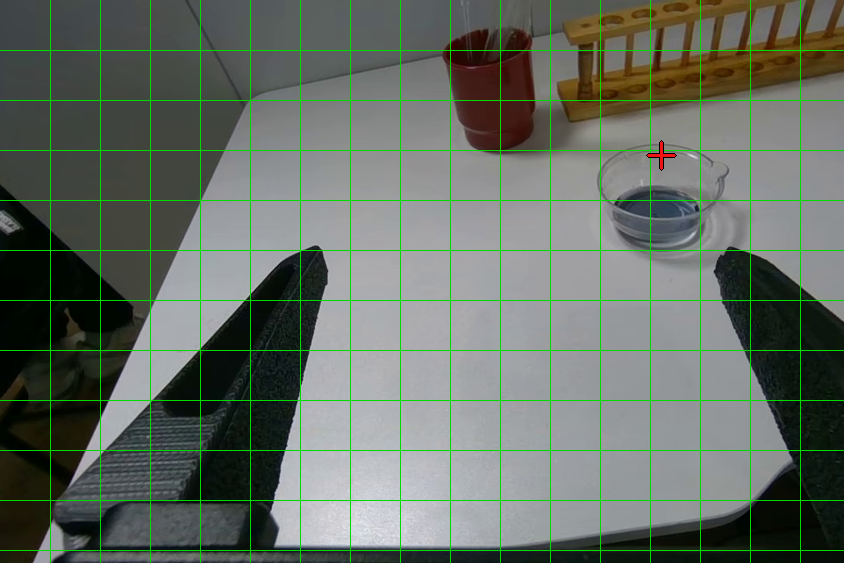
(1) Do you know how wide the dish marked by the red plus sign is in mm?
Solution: 89 mm.
